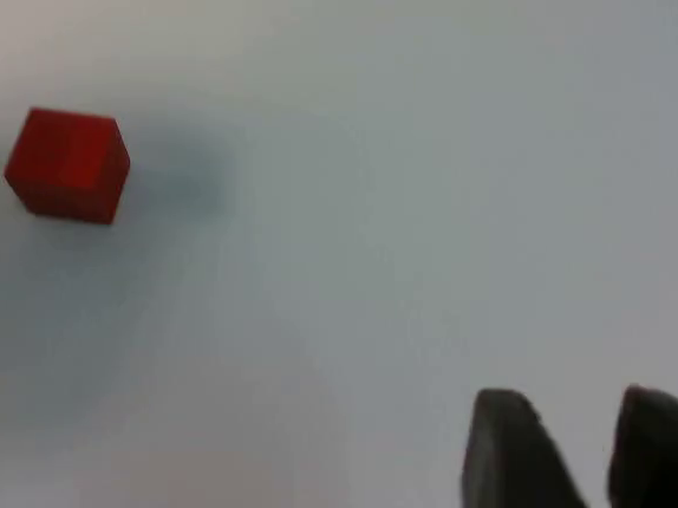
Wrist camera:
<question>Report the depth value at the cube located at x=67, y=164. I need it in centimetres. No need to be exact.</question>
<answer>39 cm.</answer>
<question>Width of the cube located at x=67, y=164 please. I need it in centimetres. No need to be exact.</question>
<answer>7 cm.</answer>
